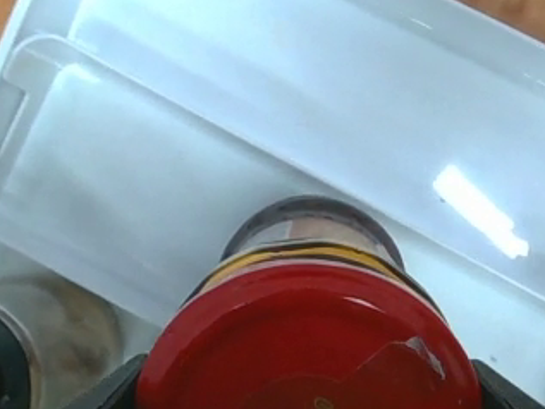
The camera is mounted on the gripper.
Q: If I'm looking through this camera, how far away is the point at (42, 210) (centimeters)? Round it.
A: Estimated at 30 centimeters.
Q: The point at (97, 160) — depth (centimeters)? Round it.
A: Looks like 30 centimeters.
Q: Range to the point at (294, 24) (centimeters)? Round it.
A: Roughly 29 centimeters.
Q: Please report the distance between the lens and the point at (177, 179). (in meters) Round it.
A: Depth: 0.29 meters.
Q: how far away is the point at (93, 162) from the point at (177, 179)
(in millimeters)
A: My estimate is 37 millimeters.
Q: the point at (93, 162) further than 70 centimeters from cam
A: no
